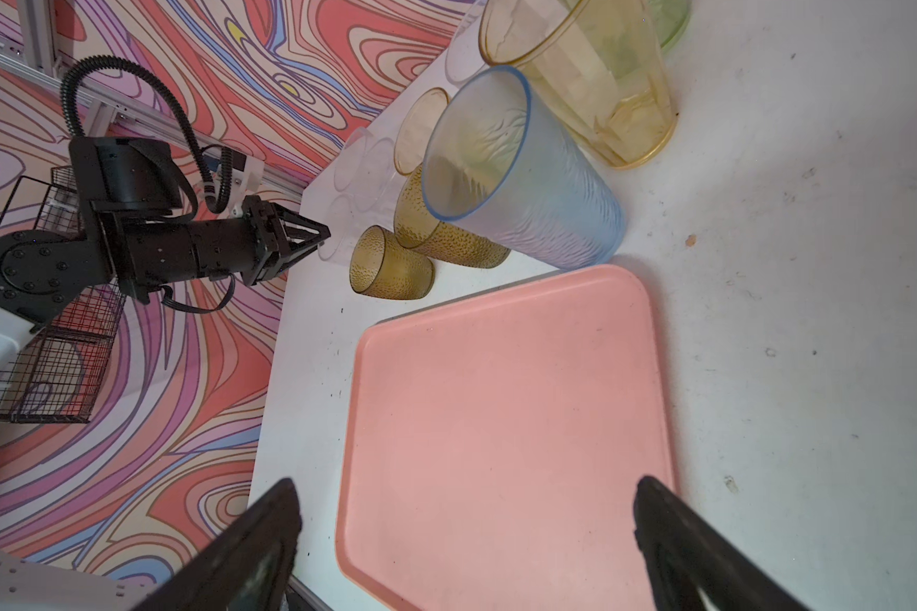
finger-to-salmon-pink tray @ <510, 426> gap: 8 inches
